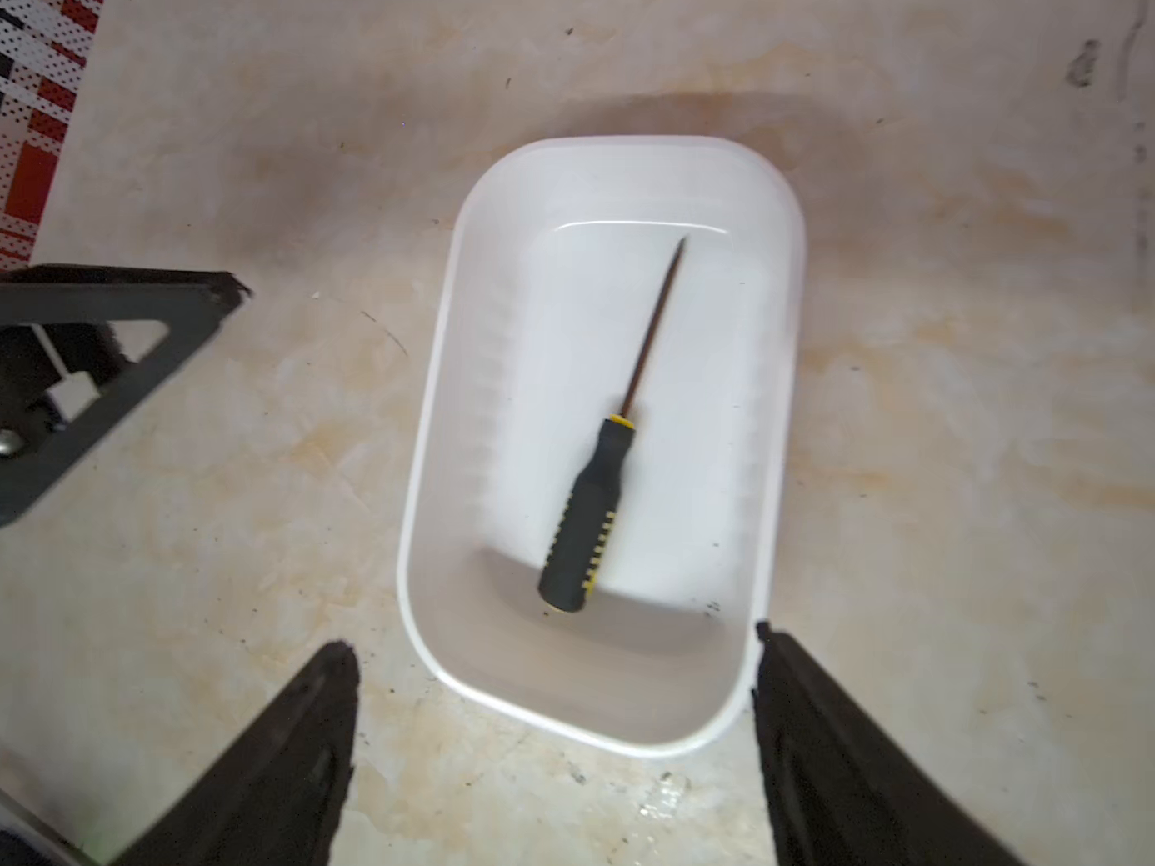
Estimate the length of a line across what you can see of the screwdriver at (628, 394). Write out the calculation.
Real size ≈ 19.1 cm
Opposite edges: (557, 609), (681, 238)
Size in the image = sqrt((681 - 557)^2 + (609 - 238)^2) = 391 px
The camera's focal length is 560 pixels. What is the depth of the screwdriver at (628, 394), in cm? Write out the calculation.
Depth = focal length * real size / size in the image = 560 * 19.1 / 391 = 27.4 cm
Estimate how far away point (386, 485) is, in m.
0.357
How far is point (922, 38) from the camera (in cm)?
28.3
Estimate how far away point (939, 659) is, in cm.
24.2
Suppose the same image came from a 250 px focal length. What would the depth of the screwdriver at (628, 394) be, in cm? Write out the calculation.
Depth = focal length * real size / size in the image = 250 * 19.1 / 391 = 12.2 cm
